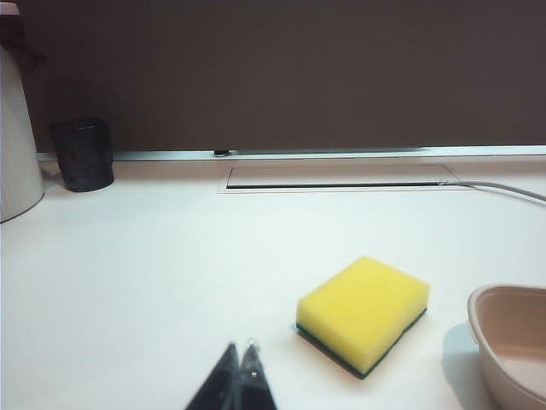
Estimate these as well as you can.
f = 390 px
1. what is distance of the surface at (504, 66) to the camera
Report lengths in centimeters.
~64.6 cm
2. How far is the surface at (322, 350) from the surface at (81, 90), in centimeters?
~61.4 cm
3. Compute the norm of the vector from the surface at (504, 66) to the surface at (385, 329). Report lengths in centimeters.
~56.3 cm
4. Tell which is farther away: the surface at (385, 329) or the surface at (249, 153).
The surface at (249, 153)
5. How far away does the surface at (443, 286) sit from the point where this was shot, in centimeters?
~38.5 cm
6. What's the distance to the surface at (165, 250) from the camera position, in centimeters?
~45.0 cm
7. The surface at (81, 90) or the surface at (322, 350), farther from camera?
The surface at (81, 90)
